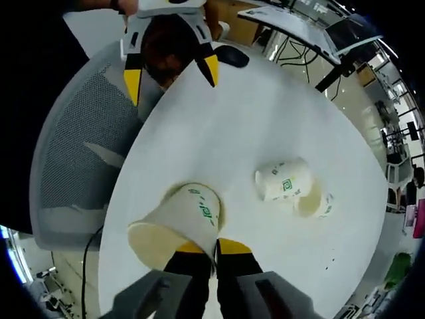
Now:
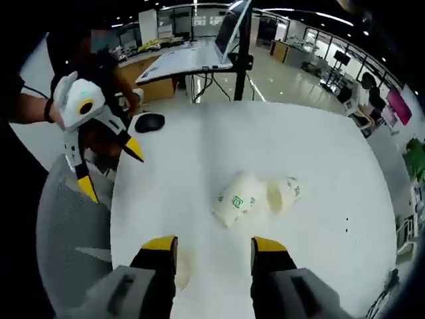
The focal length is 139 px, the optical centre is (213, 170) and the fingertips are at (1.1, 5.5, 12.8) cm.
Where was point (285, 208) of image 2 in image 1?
[312, 217]
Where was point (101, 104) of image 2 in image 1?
[198, 5]
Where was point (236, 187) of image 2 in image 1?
[293, 171]
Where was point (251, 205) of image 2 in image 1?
[293, 195]
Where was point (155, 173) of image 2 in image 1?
[214, 107]
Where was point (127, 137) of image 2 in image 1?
[209, 52]
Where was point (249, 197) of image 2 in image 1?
[297, 187]
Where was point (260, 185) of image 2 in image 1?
[309, 183]
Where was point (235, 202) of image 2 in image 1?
[285, 184]
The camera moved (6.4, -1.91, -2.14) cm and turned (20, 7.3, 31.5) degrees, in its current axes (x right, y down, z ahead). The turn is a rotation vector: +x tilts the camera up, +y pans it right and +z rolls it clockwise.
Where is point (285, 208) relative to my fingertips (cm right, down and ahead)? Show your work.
In image 1: (312, 217)
Lens distortion: too large to triangulate
Depth ≈ 21.9 cm
Right of the camera ≈ 13.0 cm
Down from the camera ≈ 6.7 cm
Offset = (right, down, depth) - fingertips = (13.0, 6.7, 21.9) - (1.1, 5.5, 12.8) = (11.9, 1.2, 9.1) cm
Between the fingers? no
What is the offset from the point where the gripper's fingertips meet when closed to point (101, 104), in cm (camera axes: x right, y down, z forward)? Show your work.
In image 1: (198, 5)
Lens distortion: too large to triangulate
Depth ≈ 15.7 cm
Right of the camera ≈ -18.5 cm
Down from the camera ≈ -11.1 cm
Offset = (right, down, depth) - fingertips = (-18.5, -11.1, 15.7) - (1.1, 5.5, 12.8) = (-19.6, -16.6, 2.9) cm
Between the fingers? no
